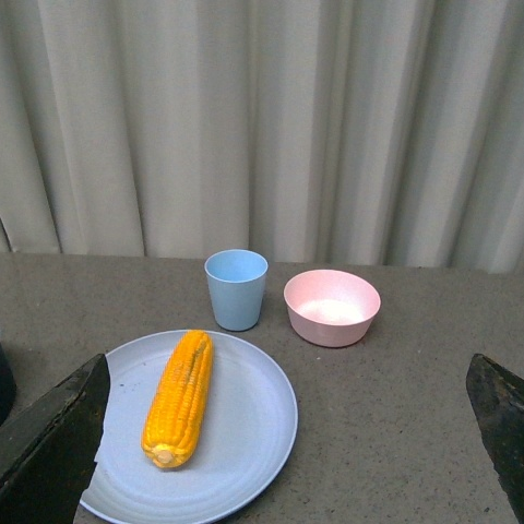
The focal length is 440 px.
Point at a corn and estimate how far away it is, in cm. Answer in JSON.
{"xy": [174, 419], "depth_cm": 37.2}
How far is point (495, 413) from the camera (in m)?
0.09
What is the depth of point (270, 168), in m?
0.66
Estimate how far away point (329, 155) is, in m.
0.66
